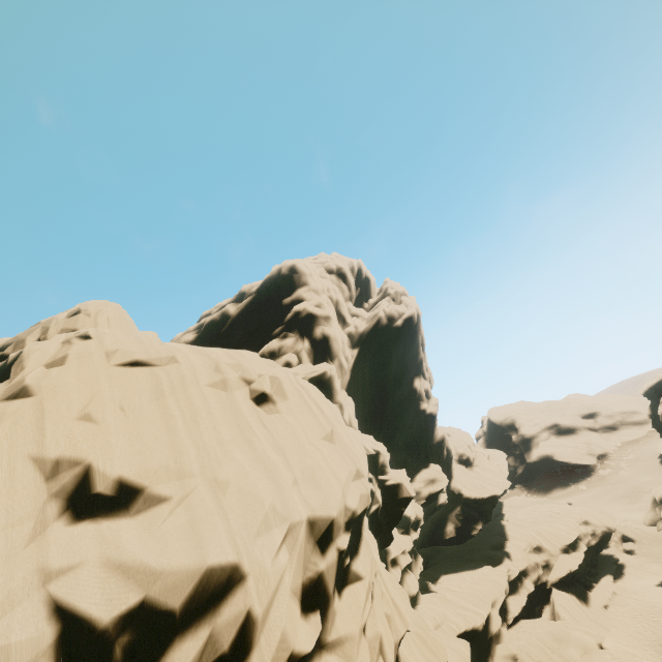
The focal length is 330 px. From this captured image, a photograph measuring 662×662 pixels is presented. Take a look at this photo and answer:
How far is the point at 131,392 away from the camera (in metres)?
9.38

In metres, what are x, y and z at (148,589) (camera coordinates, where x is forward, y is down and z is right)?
(6.26, 4.88, -3.45)

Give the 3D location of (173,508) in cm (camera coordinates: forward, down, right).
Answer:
(759, 407, -362)

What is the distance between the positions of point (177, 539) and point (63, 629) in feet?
6.59

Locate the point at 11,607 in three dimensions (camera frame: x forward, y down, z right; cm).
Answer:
(545, 456, -525)

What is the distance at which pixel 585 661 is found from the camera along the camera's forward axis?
24578 millimetres

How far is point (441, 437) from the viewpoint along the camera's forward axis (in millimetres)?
42375

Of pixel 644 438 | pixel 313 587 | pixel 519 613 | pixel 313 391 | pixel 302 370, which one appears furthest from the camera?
pixel 644 438

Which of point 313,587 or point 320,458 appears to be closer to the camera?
point 313,587

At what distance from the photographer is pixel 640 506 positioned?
5369cm

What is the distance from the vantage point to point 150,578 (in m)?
6.37

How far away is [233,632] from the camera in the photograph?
6113 mm

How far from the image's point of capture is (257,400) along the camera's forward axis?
40.2 ft

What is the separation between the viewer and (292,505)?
28.1 ft

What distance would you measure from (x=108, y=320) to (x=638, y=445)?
103 metres

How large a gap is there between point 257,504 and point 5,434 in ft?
17.7

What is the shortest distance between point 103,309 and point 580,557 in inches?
2063

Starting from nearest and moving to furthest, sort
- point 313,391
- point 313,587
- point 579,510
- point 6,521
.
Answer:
point 6,521
point 313,587
point 313,391
point 579,510

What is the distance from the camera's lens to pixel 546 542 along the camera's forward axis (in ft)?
128

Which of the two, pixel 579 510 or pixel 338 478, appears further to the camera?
pixel 579 510

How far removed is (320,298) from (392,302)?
1185 centimetres

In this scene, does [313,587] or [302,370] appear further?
[302,370]

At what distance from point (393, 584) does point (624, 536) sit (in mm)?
54842
